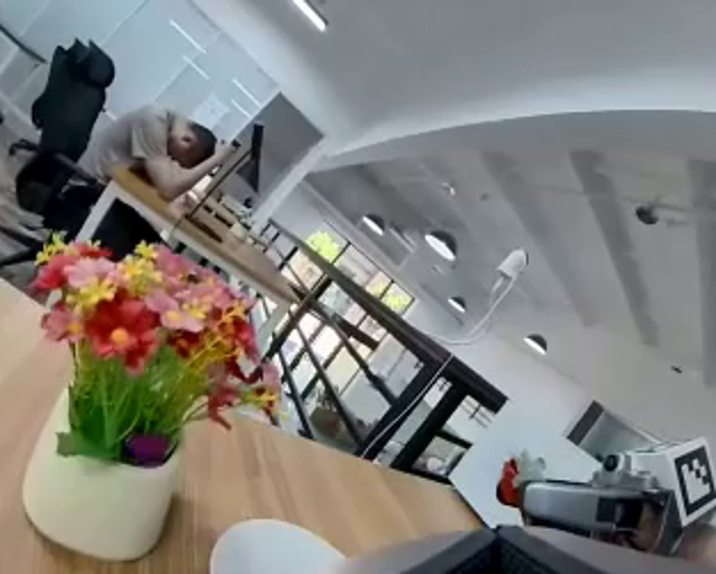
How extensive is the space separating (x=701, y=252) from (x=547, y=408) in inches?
182.17

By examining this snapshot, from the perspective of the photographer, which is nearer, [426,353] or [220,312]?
[220,312]

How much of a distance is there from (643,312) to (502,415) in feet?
18.07

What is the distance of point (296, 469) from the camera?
44.3 centimetres

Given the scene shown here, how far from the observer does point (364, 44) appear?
14.652ft

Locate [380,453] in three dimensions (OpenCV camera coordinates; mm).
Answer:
(49, 528, 1040)

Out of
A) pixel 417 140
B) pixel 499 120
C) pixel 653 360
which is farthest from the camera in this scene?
pixel 653 360

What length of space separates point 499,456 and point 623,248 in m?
4.54

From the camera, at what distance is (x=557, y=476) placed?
506mm

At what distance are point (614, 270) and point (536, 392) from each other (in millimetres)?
3303

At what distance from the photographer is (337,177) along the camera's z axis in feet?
24.50

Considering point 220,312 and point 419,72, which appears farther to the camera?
point 419,72

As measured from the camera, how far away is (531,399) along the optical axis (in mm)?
6279

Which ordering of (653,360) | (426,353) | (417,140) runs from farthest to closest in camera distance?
(653,360), (417,140), (426,353)

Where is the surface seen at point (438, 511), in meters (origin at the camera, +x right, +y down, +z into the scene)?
(0.126, 0.419, 0.555)

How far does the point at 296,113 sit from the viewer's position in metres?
5.17

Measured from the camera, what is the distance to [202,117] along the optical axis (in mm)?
4423

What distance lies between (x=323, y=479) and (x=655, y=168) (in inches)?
146.92

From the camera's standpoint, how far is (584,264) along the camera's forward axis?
4.76 m

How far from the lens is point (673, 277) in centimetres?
318.0

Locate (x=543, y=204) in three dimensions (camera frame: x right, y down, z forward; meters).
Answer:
(2.573, -1.296, 4.533)

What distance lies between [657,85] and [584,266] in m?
4.57

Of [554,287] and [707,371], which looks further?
[554,287]
